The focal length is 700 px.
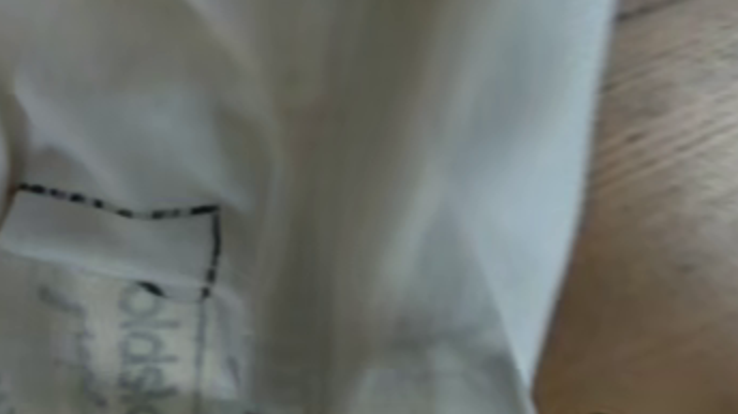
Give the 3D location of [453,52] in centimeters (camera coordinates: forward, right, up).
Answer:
(10.6, 1.3, 2.4)

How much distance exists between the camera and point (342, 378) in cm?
12.3

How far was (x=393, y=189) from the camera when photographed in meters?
0.11

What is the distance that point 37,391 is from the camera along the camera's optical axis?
0.424 ft

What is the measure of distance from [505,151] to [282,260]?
0.139 feet

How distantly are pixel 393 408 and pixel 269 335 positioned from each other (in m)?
0.03

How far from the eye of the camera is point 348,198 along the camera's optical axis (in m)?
0.12

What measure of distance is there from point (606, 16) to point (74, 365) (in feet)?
0.37

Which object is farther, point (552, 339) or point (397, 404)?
point (552, 339)

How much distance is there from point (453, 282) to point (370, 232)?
0.055 feet

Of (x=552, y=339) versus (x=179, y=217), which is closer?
(x=179, y=217)

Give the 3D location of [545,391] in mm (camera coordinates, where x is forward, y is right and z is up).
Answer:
(153, 40, -41)

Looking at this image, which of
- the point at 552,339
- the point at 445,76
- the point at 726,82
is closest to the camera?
the point at 445,76

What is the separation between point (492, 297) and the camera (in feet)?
0.40

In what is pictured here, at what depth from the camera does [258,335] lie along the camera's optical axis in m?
0.13

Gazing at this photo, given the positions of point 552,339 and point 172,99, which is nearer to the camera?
point 172,99

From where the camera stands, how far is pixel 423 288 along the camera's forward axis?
118mm

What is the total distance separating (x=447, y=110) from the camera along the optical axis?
0.11 m

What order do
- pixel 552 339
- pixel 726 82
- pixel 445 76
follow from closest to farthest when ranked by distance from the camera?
1. pixel 445 76
2. pixel 726 82
3. pixel 552 339

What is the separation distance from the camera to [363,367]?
121 mm

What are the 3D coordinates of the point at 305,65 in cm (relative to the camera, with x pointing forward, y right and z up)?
(11.3, -1.0, 2.3)
